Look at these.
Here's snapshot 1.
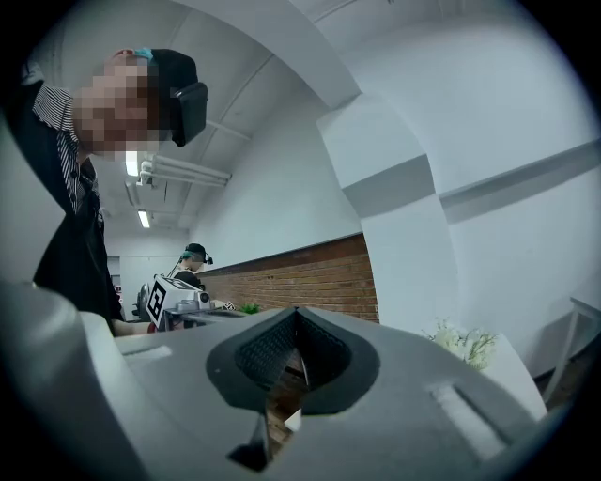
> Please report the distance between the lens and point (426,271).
Its depth is about 510 millimetres.
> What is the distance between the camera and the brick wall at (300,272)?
Somewhere near 1241 millimetres.
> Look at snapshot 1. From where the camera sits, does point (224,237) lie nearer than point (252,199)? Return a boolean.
False
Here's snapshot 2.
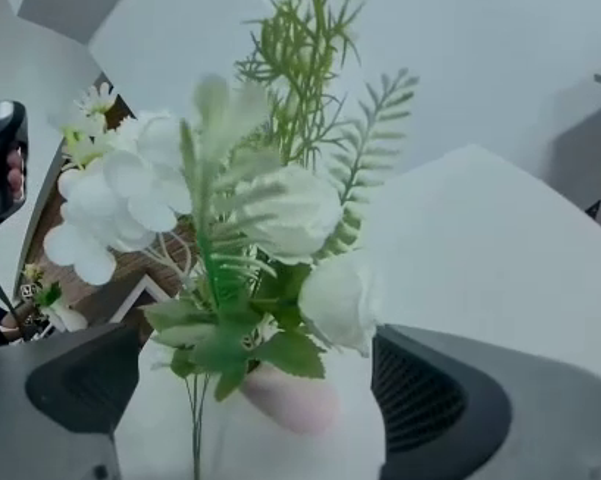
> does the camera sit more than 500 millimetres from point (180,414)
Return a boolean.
False
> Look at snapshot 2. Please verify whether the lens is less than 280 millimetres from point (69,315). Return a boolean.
False
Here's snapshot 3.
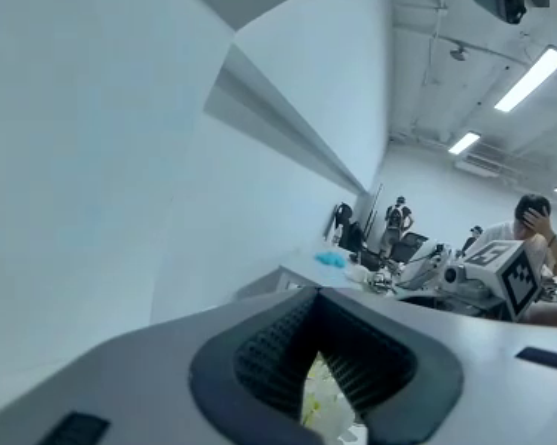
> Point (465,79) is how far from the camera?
Roughly 1879 millimetres from the viewpoint.
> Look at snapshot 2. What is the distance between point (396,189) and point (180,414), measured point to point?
Around 551 millimetres.
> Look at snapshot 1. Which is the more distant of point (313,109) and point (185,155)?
That's point (185,155).
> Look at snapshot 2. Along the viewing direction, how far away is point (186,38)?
Point (186,38) sits about 309 millimetres away.
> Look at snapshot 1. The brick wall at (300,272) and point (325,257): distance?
About 290 millimetres.
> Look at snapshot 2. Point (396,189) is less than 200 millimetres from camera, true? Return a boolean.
False
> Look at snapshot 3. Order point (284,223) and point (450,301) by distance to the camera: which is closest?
Going with point (450,301).
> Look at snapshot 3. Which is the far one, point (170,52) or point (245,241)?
Point (245,241), it's more distant.
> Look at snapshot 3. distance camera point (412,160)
That's 4151 millimetres.
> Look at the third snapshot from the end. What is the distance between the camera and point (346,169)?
The depth is 622 millimetres.
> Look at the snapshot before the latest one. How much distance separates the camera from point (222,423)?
Estimated at 226 millimetres.
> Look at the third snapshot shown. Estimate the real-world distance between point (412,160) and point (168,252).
About 4886 millimetres, straight-line.
